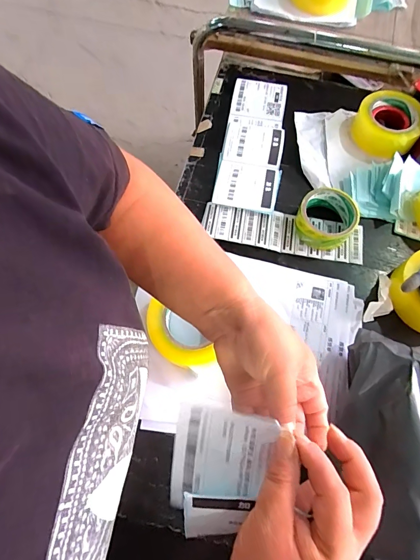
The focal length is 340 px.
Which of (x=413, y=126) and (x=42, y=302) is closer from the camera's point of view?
(x=42, y=302)

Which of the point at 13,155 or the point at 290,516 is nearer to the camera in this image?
the point at 13,155

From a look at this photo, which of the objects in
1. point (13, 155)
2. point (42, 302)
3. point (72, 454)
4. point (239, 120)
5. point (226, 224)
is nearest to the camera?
point (13, 155)

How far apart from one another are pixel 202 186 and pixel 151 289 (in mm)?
307

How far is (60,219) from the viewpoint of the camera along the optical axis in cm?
19.0

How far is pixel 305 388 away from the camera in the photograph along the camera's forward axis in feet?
0.983

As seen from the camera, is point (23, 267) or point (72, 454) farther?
point (72, 454)

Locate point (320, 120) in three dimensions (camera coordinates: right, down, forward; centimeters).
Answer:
(21.2, -30.6, 64.2)

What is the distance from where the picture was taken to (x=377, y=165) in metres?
0.592

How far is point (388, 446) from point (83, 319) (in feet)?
1.120

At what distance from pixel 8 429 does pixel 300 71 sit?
803 millimetres

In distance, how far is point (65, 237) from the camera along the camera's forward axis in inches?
7.67

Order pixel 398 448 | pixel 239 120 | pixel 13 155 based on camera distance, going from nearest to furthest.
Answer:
pixel 13 155 → pixel 398 448 → pixel 239 120

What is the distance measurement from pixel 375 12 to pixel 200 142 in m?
0.485

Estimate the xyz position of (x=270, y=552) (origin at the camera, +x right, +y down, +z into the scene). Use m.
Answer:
(0.039, 0.174, 0.226)

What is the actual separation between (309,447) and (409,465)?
17.7 cm

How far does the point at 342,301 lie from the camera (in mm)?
507

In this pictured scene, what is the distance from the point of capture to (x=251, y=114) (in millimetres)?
647

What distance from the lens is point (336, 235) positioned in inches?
20.19

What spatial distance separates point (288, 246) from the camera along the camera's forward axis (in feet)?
1.801

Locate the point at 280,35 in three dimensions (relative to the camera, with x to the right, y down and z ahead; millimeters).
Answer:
(137, -474, 647)

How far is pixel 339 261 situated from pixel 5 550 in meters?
0.502

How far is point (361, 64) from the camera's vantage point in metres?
0.670
